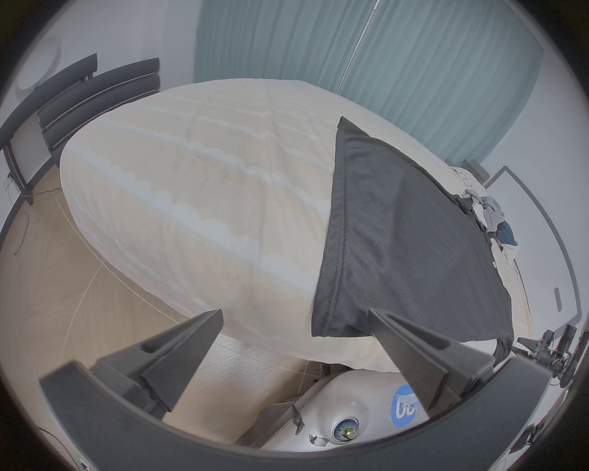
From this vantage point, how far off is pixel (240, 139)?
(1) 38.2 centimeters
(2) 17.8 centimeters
(2) 17.8 centimeters
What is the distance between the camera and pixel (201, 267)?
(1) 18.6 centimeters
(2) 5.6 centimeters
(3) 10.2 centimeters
(3) 10.2 centimeters
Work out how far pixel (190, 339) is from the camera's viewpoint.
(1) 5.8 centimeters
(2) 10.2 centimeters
(1) 5.8 centimeters
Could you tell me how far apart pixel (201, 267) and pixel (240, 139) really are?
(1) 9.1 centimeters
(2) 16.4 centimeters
(2) 16.4 centimeters
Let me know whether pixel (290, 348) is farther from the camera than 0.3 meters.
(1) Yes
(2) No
(2) No
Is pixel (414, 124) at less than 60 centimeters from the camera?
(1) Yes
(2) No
(2) No
